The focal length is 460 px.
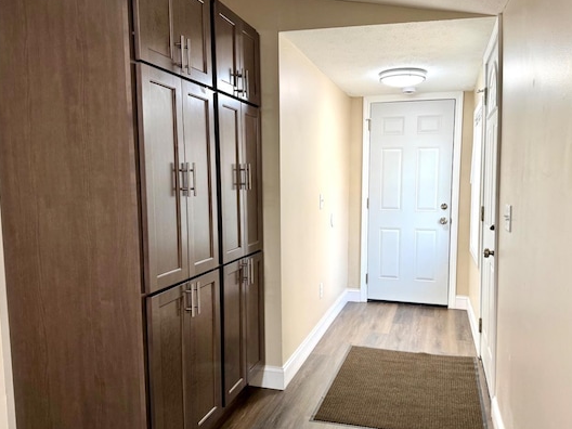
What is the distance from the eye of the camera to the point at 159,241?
179cm

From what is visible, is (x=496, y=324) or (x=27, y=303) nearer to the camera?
(x=27, y=303)

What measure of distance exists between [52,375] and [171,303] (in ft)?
1.76

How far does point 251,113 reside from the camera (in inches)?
104

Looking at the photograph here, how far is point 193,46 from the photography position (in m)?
2.02

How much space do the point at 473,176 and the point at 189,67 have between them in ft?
9.34

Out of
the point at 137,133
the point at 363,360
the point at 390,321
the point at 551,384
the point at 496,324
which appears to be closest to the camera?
the point at 551,384

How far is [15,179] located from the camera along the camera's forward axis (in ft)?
5.97

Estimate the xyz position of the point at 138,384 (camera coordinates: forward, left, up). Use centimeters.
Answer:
(174, 56, -64)

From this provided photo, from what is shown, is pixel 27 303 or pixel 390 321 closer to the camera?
pixel 27 303

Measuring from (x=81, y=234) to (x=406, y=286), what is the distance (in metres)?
3.60

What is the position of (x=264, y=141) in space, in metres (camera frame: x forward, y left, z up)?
(2.76, 0.12, 0.44)

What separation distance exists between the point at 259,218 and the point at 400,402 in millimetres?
1377

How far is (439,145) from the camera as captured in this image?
4.42 m

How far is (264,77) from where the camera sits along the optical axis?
8.97 ft

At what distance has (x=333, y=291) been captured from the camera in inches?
166

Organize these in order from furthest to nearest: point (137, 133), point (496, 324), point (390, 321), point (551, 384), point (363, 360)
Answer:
point (390, 321) → point (363, 360) → point (496, 324) → point (137, 133) → point (551, 384)

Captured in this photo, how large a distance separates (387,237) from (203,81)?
122 inches

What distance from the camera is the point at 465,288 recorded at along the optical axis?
447 centimetres

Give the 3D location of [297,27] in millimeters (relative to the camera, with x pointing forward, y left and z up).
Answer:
(2691, -69, 1093)

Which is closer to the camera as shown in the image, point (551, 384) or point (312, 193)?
point (551, 384)

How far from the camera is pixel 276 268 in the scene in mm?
2814

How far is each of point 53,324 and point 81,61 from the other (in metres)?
1.01
